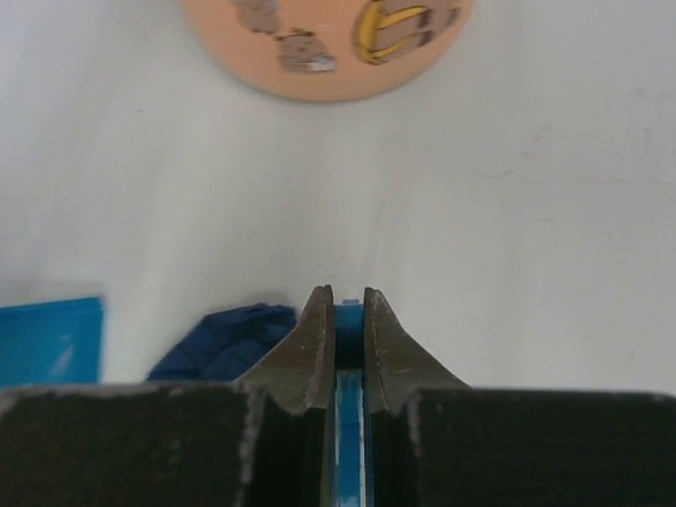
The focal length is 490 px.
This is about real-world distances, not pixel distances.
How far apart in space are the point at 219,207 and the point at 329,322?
8.22 inches

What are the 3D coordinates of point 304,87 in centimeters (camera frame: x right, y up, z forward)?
(-2.0, 10.3, 30.2)

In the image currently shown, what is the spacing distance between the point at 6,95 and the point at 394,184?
285mm

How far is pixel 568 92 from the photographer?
1.043 feet

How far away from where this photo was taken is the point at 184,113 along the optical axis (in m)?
0.335

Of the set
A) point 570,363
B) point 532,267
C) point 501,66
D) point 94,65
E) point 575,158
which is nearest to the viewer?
point 570,363

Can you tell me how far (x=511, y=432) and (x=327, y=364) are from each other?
62mm

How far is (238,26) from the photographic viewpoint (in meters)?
0.267

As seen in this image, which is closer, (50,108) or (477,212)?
(477,212)

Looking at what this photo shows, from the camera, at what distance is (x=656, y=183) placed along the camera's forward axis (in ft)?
0.949

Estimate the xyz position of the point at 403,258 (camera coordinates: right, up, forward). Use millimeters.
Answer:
(38, -3, 283)

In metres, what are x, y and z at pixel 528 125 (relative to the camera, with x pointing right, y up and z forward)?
(0.124, 0.083, 0.311)

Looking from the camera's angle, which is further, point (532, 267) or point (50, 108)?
point (50, 108)

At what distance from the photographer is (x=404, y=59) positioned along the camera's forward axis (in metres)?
0.292

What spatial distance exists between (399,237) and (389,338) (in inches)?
7.46

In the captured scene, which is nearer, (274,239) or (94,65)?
(274,239)

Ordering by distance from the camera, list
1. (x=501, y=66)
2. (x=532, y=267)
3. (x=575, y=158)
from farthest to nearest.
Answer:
(x=501, y=66)
(x=575, y=158)
(x=532, y=267)

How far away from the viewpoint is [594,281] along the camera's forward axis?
270 mm

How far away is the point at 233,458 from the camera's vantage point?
33 mm

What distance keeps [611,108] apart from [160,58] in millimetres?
315

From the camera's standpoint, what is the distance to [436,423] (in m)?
0.033

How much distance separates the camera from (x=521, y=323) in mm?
265
